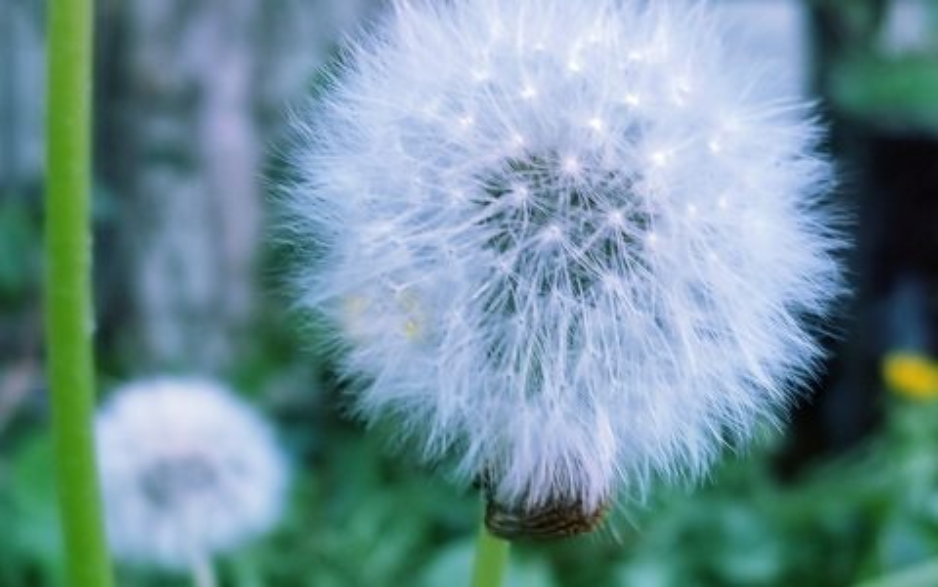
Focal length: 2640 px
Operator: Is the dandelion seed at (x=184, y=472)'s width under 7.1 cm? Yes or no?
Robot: yes
